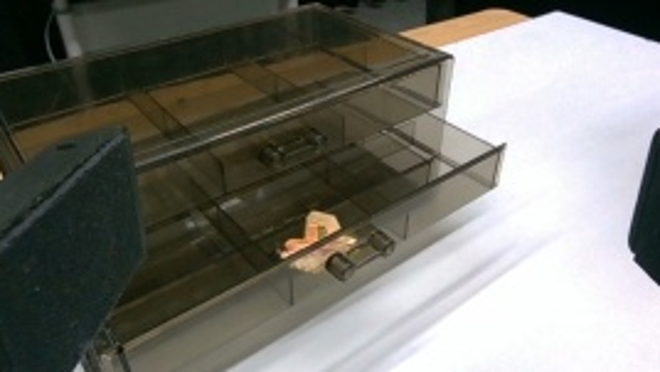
**i need the depth for point (449, 279)
(in centimeters) Format: JSON**
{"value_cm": 31.1}

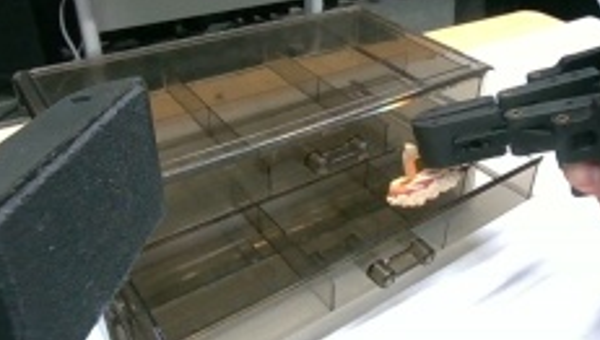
**i need the depth for point (437, 3)
(in centimeters) Format: JSON**
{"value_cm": 254.9}

